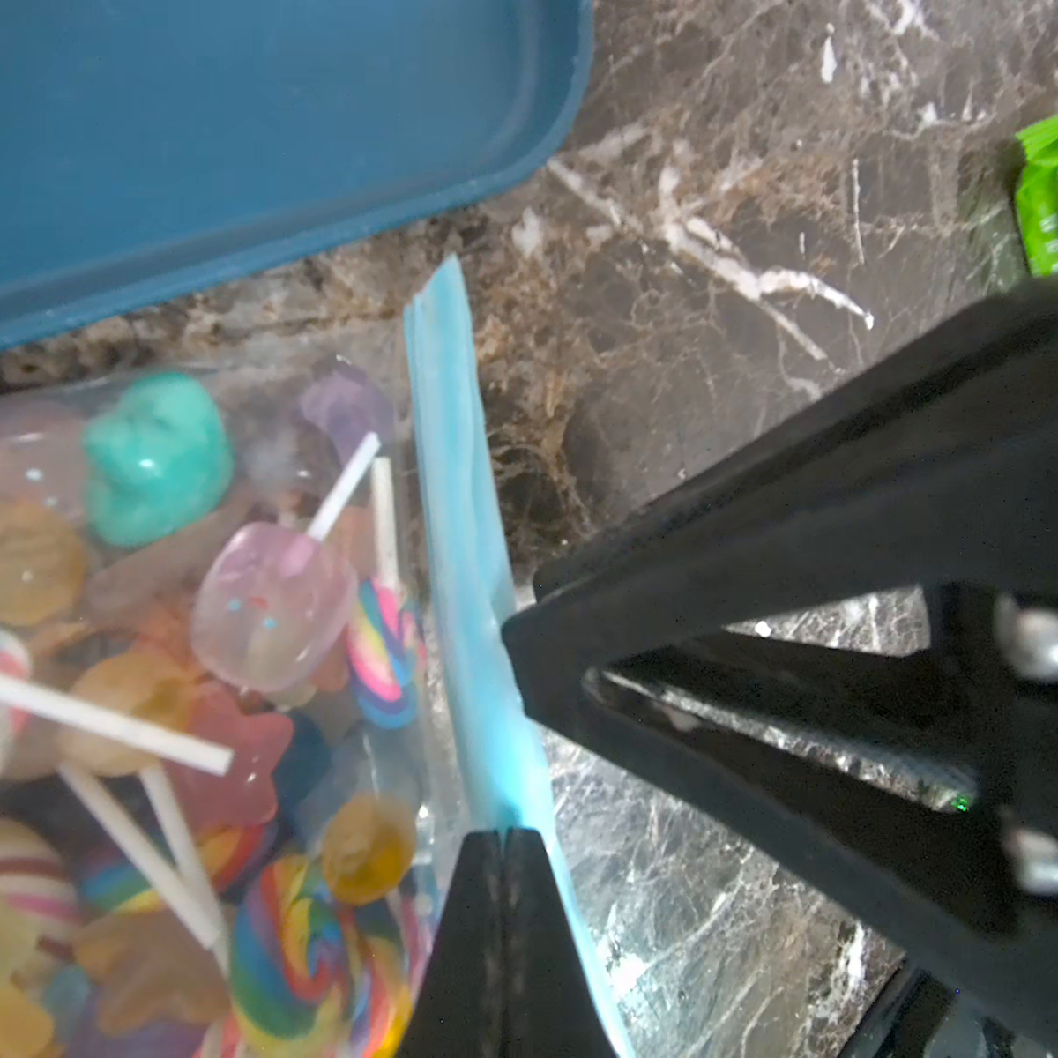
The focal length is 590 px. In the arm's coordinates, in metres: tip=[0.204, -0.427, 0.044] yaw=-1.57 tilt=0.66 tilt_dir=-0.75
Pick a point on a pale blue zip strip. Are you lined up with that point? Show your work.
Pale blue zip strip: pixel (502, 758)
Where the gripper would land, going straight down: (437, 798)
Offset right in the picture ≈ 0.001 m
Offset up in the picture ≈ 0.016 m
Picture right, in the arm's axes = (cos(yaw), sin(yaw)) = (cos(-1.57), sin(-1.57)) = (0.001, -1.000)
Picture up, in the arm's axes = (-sin(yaw), cos(yaw)) = (1.000, 0.001)
Move = offset right × picture right + offset up × picture up = 0.001 × (0.001, -1.000) + 0.016 × (1.000, 0.001) = (0.016, -0.001) m
New position = tip + move = (0.204, -0.427) + (0.016, -0.001) = (0.220, -0.428) m
Length of the move = √(0.016² + (-0.001)²) = 0.016 m
Lined up (within 0.02 m)? 0.016 < 0.02, so yes
